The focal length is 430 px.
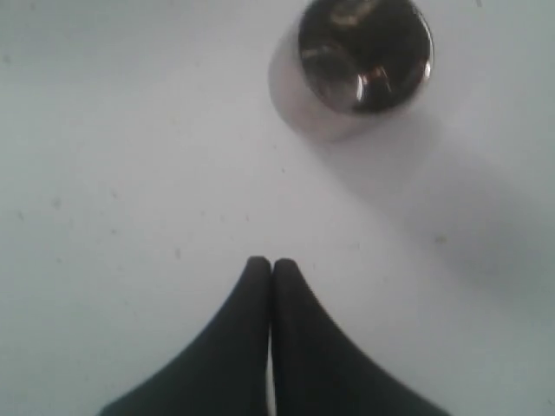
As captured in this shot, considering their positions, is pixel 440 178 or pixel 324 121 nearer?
pixel 324 121

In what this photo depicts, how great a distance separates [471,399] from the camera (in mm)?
288

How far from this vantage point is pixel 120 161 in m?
0.26

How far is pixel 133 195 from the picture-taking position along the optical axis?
26.4 cm

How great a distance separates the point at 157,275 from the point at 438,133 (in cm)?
20.9

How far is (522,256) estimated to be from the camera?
300mm

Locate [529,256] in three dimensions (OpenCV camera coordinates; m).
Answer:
(0.176, 0.047, 0.300)

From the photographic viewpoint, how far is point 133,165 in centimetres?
26.5

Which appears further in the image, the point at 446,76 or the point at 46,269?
the point at 446,76

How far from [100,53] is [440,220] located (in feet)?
0.81

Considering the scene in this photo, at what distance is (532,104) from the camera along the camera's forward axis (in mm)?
311

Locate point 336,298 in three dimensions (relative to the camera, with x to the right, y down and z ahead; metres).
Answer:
(0.039, 0.071, 0.278)

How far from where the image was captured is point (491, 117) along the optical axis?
0.30 meters

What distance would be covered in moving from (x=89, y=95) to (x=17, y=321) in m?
0.14

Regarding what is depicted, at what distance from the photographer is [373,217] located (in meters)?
0.29

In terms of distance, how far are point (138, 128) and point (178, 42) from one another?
6.2 centimetres

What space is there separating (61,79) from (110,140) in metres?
0.05

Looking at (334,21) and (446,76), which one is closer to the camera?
(334,21)

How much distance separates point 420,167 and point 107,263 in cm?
21.1

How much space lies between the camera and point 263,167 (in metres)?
0.28

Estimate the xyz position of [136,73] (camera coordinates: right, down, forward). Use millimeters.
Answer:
(-88, -73, 270)
